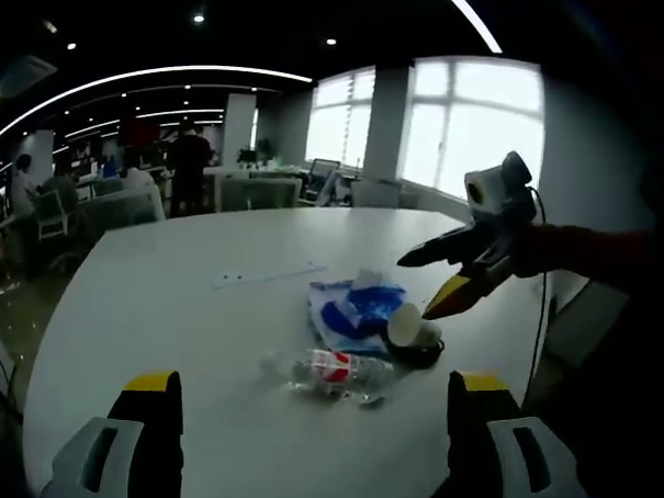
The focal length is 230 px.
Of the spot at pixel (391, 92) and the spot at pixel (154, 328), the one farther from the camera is the spot at pixel (391, 92).
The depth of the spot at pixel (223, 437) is 18 centimeters.
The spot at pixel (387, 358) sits 33 centimeters from the camera.
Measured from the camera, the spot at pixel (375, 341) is 35 centimeters away.
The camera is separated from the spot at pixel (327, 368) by 27 centimeters.
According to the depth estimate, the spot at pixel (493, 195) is 19 centimeters from the camera.
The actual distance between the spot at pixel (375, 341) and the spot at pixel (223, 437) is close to 27 centimeters.
